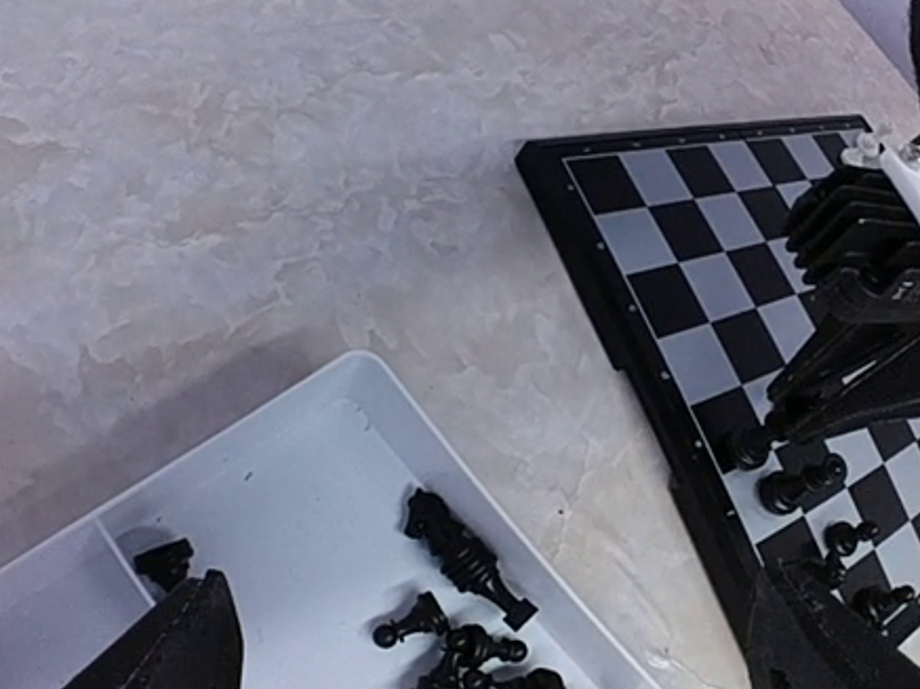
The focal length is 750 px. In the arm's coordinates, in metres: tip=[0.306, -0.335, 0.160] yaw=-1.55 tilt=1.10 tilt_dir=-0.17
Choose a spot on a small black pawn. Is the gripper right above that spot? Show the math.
Small black pawn: pixel (426, 618)
Going straight down, the gripper lands at: (331, 665)
Error right in the image ≈ 0.028 m
Error up in the image ≈ 0.017 m
Image right, in the arm's axes = (cos(yaw), sin(yaw)) = (cos(-1.55), sin(-1.55)) = (0.021, -1.000)
Image up, in the arm's axes = (-sin(yaw), cos(yaw)) = (1.000, 0.021)
Move = error right · image right + error up · image up = 0.028 · (0.021, -1.000) + 0.017 · (1.000, 0.021) = (0.018, -0.028) m
Target = tip + move = (0.306, -0.335) + (0.018, -0.028) = (0.324, -0.363) m
Distance to move = √(0.018² + (-0.028)²) = 0.033 m
Lined up (within 0.02 m)? 0.033 ≥ 0.02, so no
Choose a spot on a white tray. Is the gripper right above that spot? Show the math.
White tray: pixel (285, 502)
Going straight down, the gripper lands at: (331, 665)
Error right in the image ≈ -0.019 m
Error up in the image ≈ 0.054 m
Image right, in the arm's axes = (cos(yaw), sin(yaw)) = (cos(-1.55), sin(-1.55)) = (0.021, -1.000)
Image up, in the arm's axes = (-sin(yaw), cos(yaw)) = (1.000, 0.021)
Move = error right · image right + error up · image up = -0.019 · (0.021, -1.000) + 0.054 · (1.000, 0.021) = (0.054, 0.020) m
Target = tip + move = (0.306, -0.335) + (0.054, 0.020) = (0.360, -0.315) m
Distance to move = √(0.054² + 0.020²) = 0.058 m
Lined up (within 0.02 m)? 0.058 ≥ 0.02, so no
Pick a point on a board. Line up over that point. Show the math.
Board: pixel (664, 222)
Going straight down, the gripper lands at: (331, 665)
Error right in the image ≈ 0.137 m
Error up in the image ≈ 0.194 m
Image right, in the arm's axes = (cos(yaw), sin(yaw)) = (cos(-1.55), sin(-1.55)) = (0.021, -1.000)
Image up, in the arm's axes = (-sin(yaw), cos(yaw)) = (1.000, 0.021)
Move = error right · image right + error up · image up = 0.137 · (0.021, -1.000) + 0.194 · (1.000, 0.021) = (0.197, -0.133) m
Target = tip + move = (0.306, -0.335) + (0.197, -0.133) = (0.503, -0.468) m
Distance to move = √(0.197² + (-0.133)²) = 0.238 m
Lined up before the move (within 0.02 m)? 0.238 ≥ 0.02, so no
